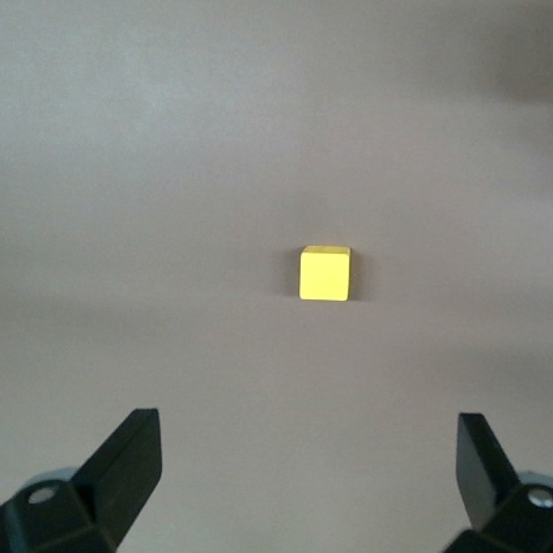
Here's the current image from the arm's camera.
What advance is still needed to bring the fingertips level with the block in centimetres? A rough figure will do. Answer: 35 cm.
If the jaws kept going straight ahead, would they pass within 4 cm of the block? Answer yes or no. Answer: Yes.
